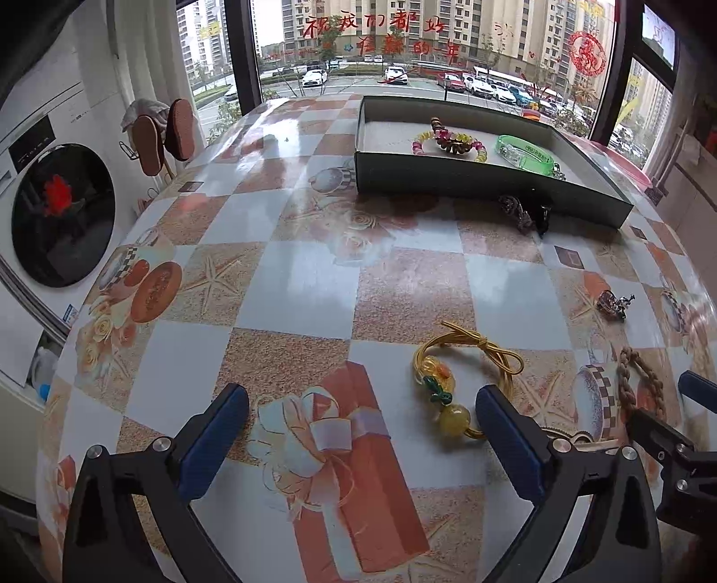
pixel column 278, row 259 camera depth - 16 centimeters
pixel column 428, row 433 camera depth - 11 centimeters
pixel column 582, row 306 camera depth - 14 centimeters
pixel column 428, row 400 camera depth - 11 centimeters
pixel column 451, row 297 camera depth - 15 centimeters
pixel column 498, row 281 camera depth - 15 centimeters
